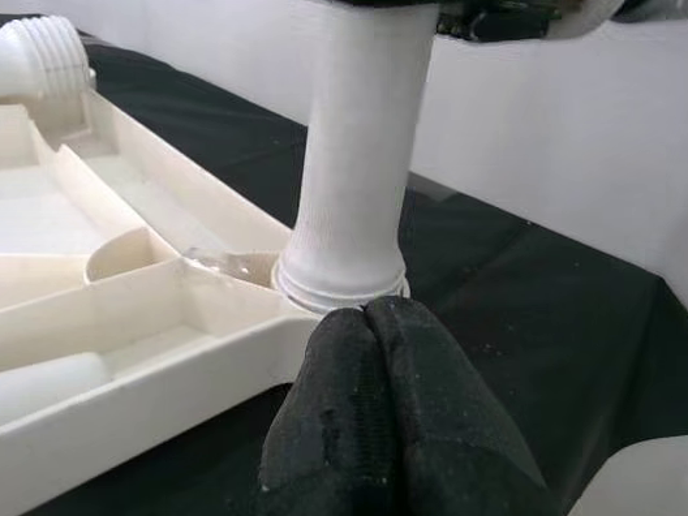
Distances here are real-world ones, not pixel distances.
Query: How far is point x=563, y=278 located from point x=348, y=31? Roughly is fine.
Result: 23 centimetres
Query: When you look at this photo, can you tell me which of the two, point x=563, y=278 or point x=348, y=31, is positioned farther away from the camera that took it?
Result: point x=563, y=278
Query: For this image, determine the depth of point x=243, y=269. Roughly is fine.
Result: 23 centimetres
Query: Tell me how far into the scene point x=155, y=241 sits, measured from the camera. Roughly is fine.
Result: 24 centimetres
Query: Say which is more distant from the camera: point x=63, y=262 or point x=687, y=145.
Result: point x=687, y=145
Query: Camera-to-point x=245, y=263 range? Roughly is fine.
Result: 23 centimetres
